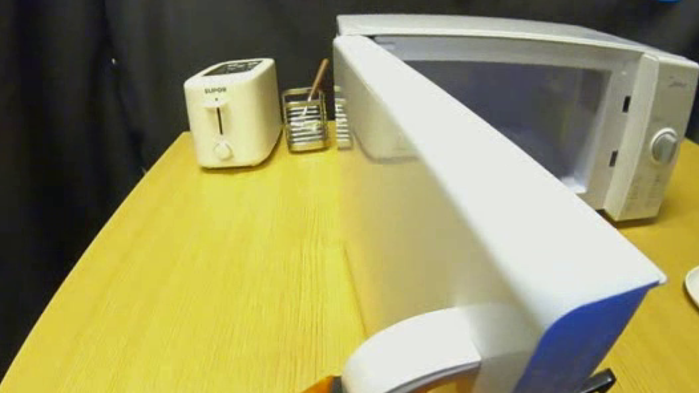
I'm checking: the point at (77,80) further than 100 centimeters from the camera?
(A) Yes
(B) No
(B)
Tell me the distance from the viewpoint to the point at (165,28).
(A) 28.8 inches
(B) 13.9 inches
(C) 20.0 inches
(A)
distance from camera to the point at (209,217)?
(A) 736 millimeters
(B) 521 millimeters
(B)
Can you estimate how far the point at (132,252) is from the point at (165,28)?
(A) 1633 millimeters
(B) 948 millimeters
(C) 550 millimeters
(C)
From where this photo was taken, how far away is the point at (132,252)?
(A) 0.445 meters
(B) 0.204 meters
(A)
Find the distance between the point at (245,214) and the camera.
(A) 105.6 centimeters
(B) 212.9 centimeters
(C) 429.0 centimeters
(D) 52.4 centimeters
(D)
